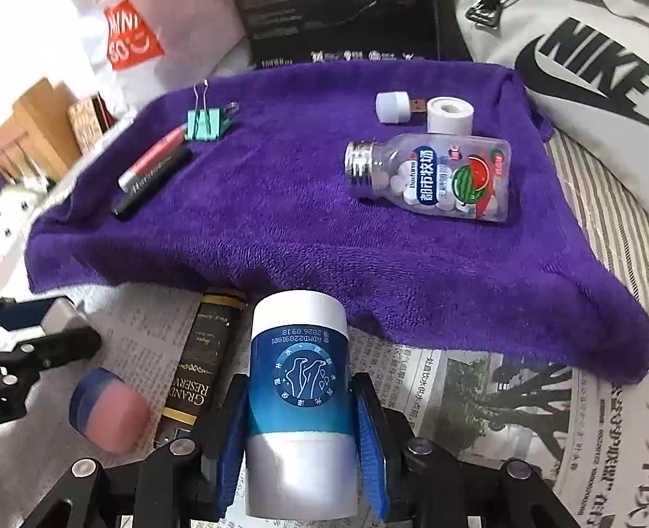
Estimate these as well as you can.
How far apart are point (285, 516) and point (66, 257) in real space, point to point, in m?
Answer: Around 0.209 metres.
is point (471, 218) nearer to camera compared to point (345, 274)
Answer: No.
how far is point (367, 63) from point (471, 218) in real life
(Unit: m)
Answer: Just about 0.167 metres.
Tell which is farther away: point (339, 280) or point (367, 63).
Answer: Point (367, 63), by depth.
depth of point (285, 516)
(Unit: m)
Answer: 0.072 metres.
